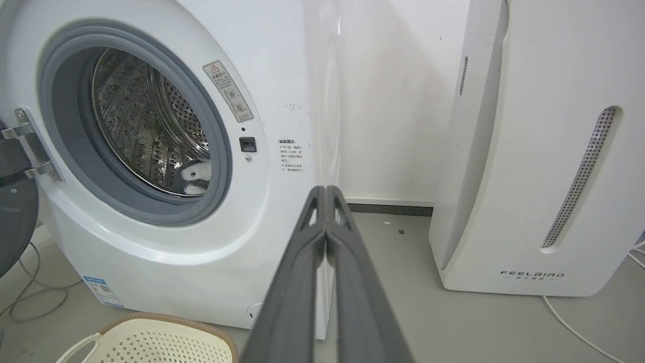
I'd like the distance from the camera to pixel column 287, row 112.
Options: 14.3 cm | 141.3 cm | 65.8 cm | 30.6 cm
30.6 cm

Please compare pixel column 533, row 266 and pixel column 327, row 86 and say which is nearer to the camera.
Options: pixel column 327, row 86 | pixel column 533, row 266
pixel column 327, row 86

What's the camera depth reading for pixel column 479, row 244?
Options: 54.7 cm | 36.1 cm
54.7 cm

Distance of pixel column 493, row 127 from the lens?
Options: 45.9 cm | 140.6 cm | 26.2 cm | 80.3 cm
45.9 cm

the depth at pixel column 191, row 346?
Options: 48.7 cm | 29.1 cm
48.7 cm

depth of pixel column 135, row 319
Options: 47.8 cm | 84.8 cm
47.8 cm

how far between pixel column 135, row 319 and pixel column 533, row 266
Options: 86.9 cm | 170.0 cm | 332.4 cm
86.9 cm

